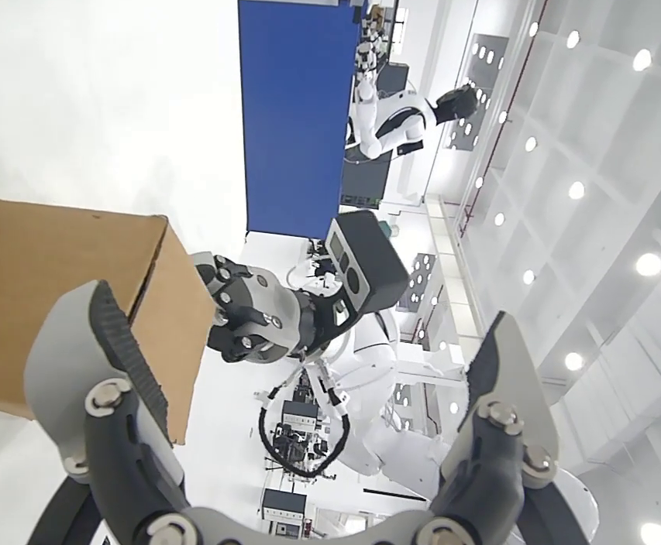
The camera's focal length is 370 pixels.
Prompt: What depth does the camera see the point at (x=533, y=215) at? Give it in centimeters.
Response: roughly 625.0 cm

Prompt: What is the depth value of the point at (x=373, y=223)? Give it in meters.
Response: roughly 0.259 m

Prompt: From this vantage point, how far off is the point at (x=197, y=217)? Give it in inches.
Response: roughly 14.8 in

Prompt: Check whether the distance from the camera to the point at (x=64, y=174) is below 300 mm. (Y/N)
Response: Y

